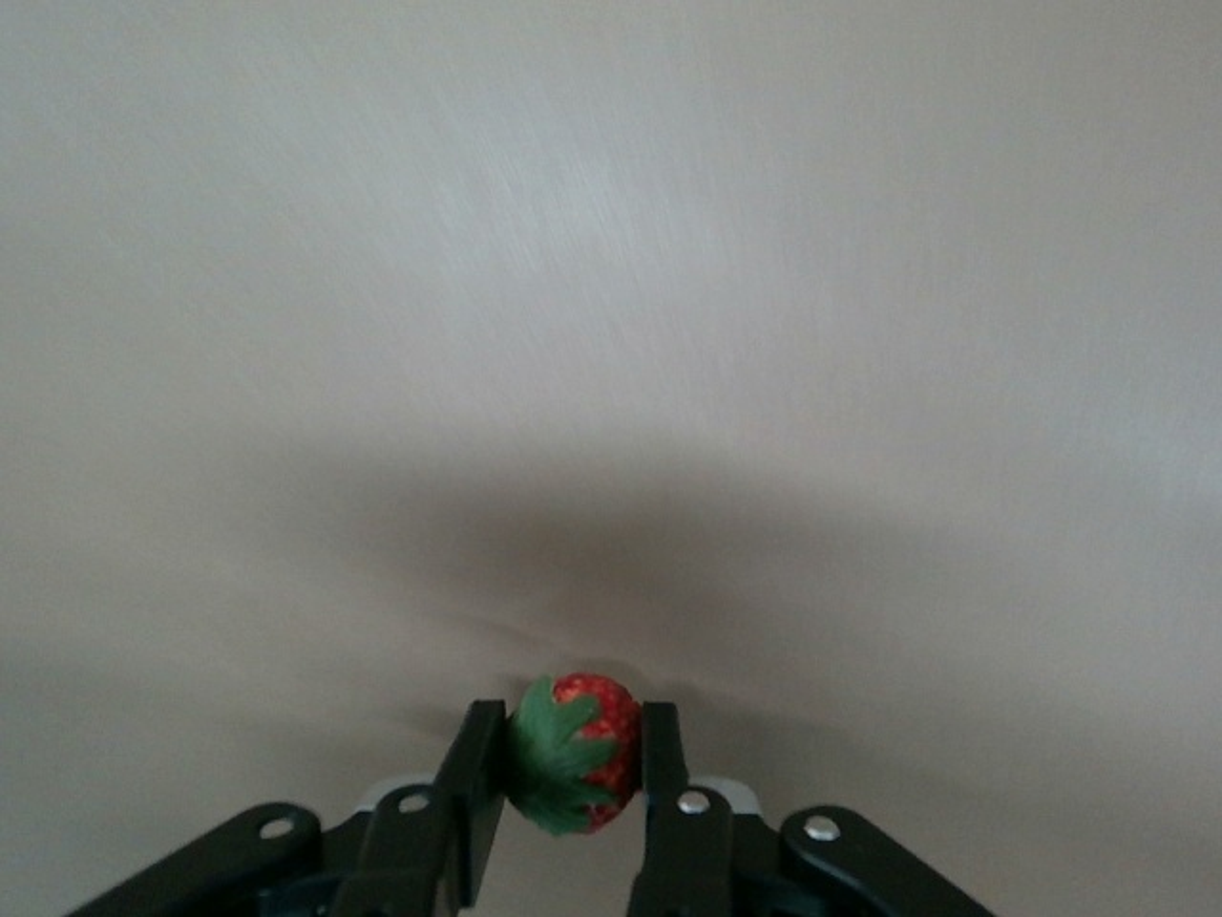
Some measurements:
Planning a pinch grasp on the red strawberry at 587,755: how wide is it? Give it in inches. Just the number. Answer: 1.0
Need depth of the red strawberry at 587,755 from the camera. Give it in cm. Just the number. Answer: 13.8
